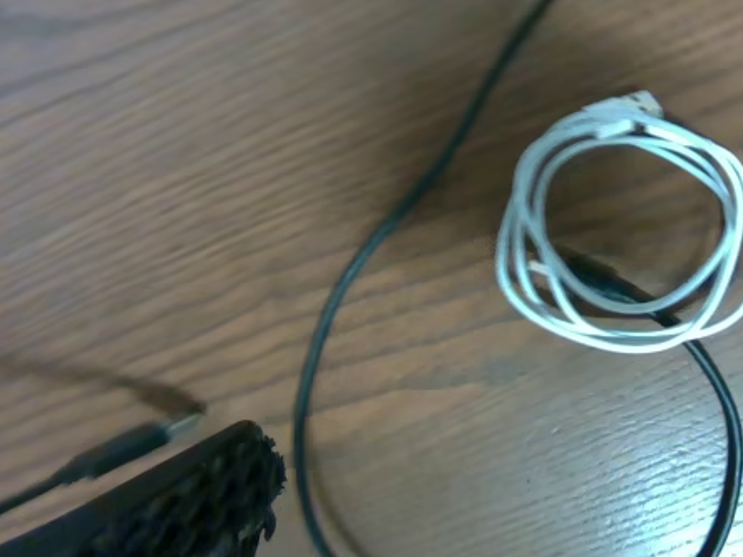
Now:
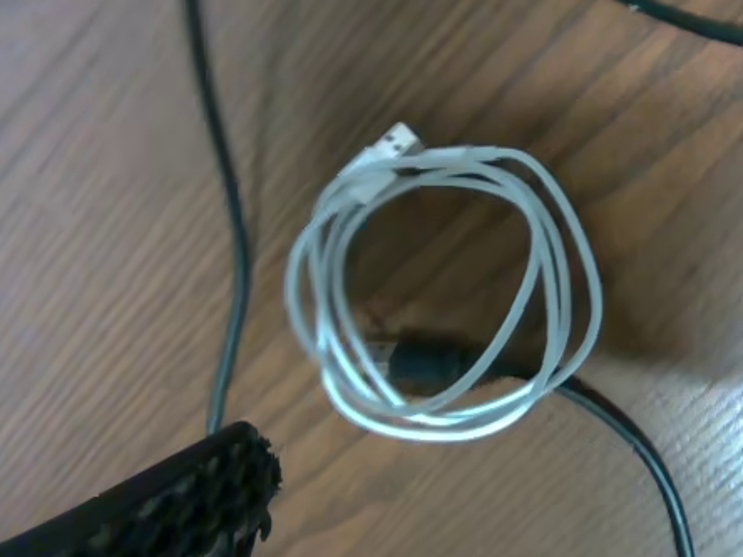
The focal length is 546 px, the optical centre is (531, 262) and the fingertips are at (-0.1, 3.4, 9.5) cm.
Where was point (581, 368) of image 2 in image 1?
[717, 333]
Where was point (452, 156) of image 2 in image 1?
[677, 134]
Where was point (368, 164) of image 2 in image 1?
[614, 110]
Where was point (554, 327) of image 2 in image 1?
[717, 298]
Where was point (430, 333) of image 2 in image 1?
[590, 261]
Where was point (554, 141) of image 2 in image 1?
out of view
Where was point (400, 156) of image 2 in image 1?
[639, 115]
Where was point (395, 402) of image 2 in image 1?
[560, 300]
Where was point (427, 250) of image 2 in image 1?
[618, 196]
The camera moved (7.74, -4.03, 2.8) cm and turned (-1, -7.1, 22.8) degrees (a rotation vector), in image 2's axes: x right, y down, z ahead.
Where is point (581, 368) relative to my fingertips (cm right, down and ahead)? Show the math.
Same point in image 1: (717, 333)
Lens distortion: small
Without the rotation = (717, 333) rotated by (1, 7.1, -22.8) degrees = (806, 232)
Parallax in x = 806 − 581 = 225 px
Pixels from centre = 806 − 531 = 275 px
Depth = (focal length × move right − pixels from centre × move ahead) ÷ parallax = (546 × 7.74 − 275 × 2.8) ÷ 225 = (4226.04 − 770) ÷ 225 = 3456.04 ÷ 225 = 15.4 cm
Right of the camera = (x − centre x) × depth ÷ focal length = (581 − 531) × 15.4 ÷ 546 = 1.4 cm
Down from the camera = (y − centre y) × depth ÷ focal length = (368 − 262) × 15.4 ÷ 546 = 3.0 cm
From the fingertips = (right, down, depth) − fingertips = (1.4, 3.0, 15.4) − (-0.1, 3.4, 9.5) = (1.5, -0.4, 5.9) cm
Between the fingers? no
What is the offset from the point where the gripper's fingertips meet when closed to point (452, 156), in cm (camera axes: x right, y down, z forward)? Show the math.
Same point in image 1: (677, 134)
Lens distortion: small
Without the rotation = (677, 134) rotated by (1, 7.1, -22.8) degrees = (685, 57)
Parallax in x = 685 − 452 = 233 px
Pixels from centre = 685 − 531 = 154 px
Depth = (focal length × move right − pixels from centre × move ahead) ÷ parallax = (546 × 7.74 − 154 × 2.8) ÷ 233 = (4226.04 − 431.2) ÷ 233 = 3794.84 ÷ 233 = 16.3 cm
Right of the camera = (x − centre x) × depth ÷ focal length = (452 − 531) × 16.3 ÷ 546 = -2.4 cm
Down from the camera = (y − centre y) × depth ÷ focal length = (156 − 262) × 16.3 ÷ 546 = -3.2 cm
From the fingertips = (right, down, depth) − fingertips = (-2.4, -3.2, 16.3) − (-0.1, 3.4, 9.5) = (-2.3, -6.6, 6.8) cm
Between the fingers? no
